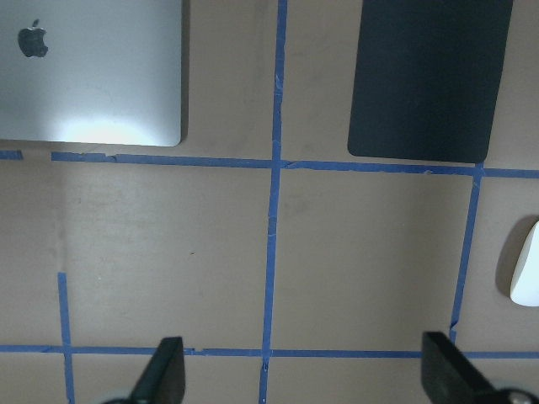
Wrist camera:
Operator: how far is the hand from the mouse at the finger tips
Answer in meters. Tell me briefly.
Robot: Distance from the fingertips to the mouse: 0.434 m.
